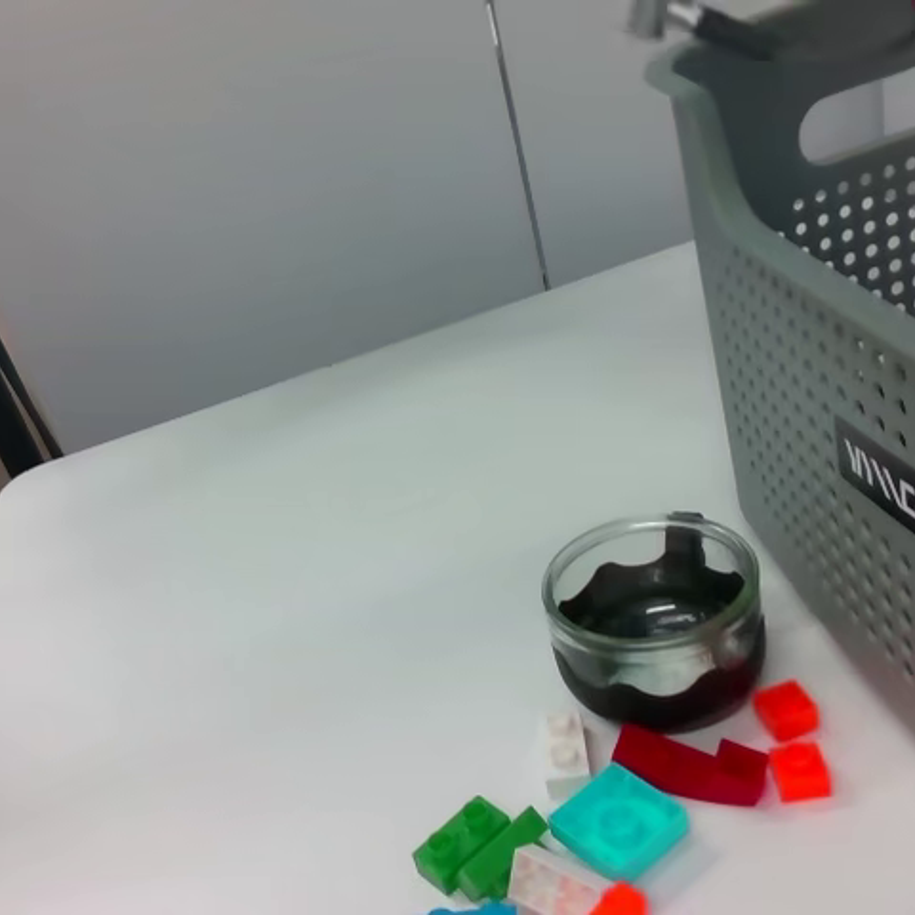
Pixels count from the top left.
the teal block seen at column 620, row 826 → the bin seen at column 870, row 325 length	17.5 centimetres.
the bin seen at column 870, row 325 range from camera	29.0 centimetres.
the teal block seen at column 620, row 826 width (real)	3.3 centimetres.
